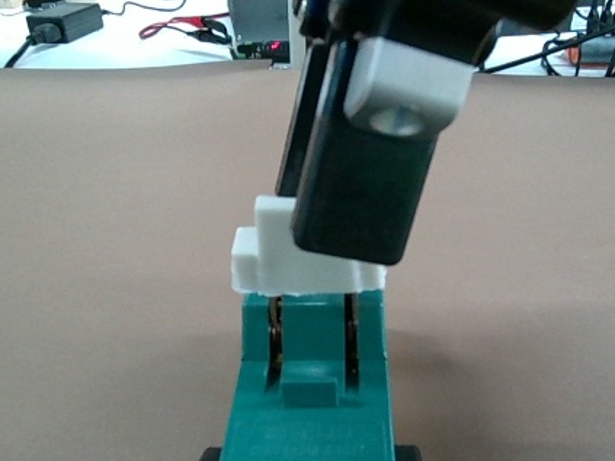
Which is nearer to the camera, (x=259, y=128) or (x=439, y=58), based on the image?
(x=439, y=58)

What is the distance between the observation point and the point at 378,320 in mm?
155

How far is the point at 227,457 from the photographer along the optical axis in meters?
0.129

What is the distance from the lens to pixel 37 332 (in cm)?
22.2

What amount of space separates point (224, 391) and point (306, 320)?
55 millimetres

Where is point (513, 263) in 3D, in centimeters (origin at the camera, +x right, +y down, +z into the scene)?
(9.5, 1.5, 25.3)

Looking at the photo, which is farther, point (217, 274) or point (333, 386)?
point (217, 274)

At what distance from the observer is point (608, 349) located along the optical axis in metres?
0.201

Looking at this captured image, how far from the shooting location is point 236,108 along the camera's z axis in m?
0.453

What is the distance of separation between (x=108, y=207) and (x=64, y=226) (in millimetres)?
26

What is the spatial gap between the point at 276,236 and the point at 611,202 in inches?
9.62

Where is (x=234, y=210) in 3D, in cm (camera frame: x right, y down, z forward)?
(-3.8, -1.0, 30.6)

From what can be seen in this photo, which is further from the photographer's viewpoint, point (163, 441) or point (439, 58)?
point (163, 441)

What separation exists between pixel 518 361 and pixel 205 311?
0.123 m

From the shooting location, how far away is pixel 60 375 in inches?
7.89

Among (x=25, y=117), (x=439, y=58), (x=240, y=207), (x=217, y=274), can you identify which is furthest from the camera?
(x=25, y=117)

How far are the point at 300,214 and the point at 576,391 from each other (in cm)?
12.9

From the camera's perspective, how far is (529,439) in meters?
0.167

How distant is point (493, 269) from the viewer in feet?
0.820

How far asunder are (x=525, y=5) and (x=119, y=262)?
0.218m

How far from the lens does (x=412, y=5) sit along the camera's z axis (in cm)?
9.3

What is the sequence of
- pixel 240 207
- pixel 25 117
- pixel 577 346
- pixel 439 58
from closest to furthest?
pixel 439 58, pixel 577 346, pixel 240 207, pixel 25 117

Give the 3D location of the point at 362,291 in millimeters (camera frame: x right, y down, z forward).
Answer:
(15, 17, 155)
